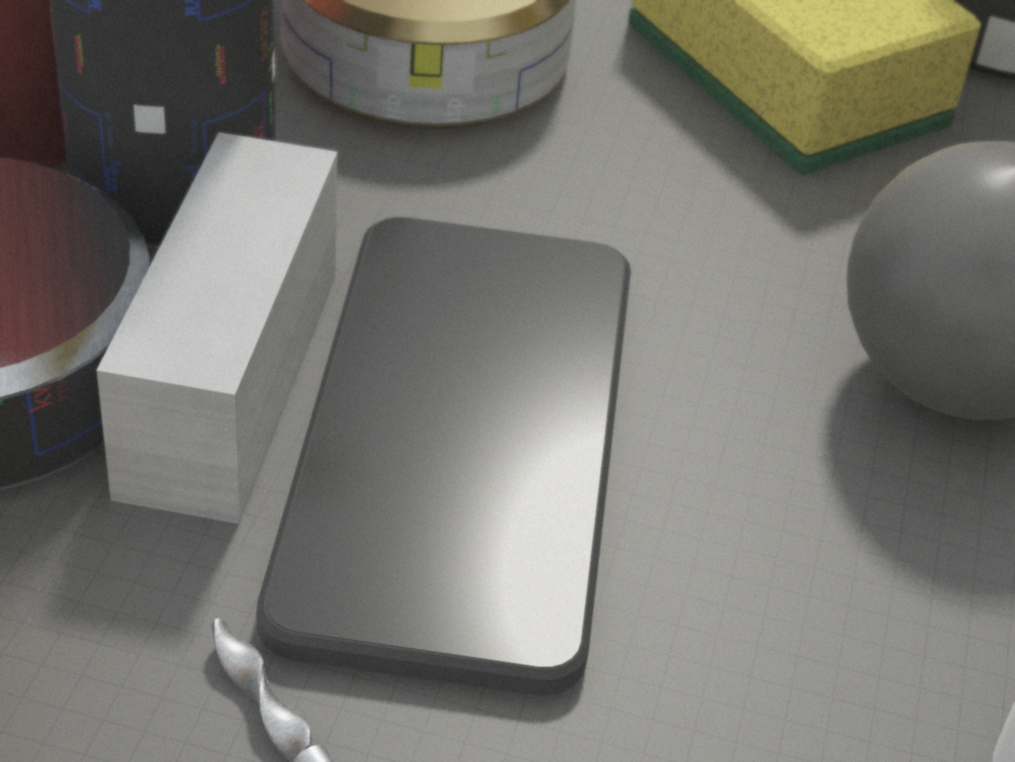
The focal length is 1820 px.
**Looking at this photo, is the phone at (456,462) or pixel (345,228) farther from where the picture was taken? Tell me briefly.**
Pixel (345,228) is the more distant one.

**Does the camera see the block at (220,329) at a greater distance than pixel (787,49)?**
No.

**Estimate depth: pixel (437,334). Give it in cm. Tell me briefly.**
About 43.5 centimeters from the camera.

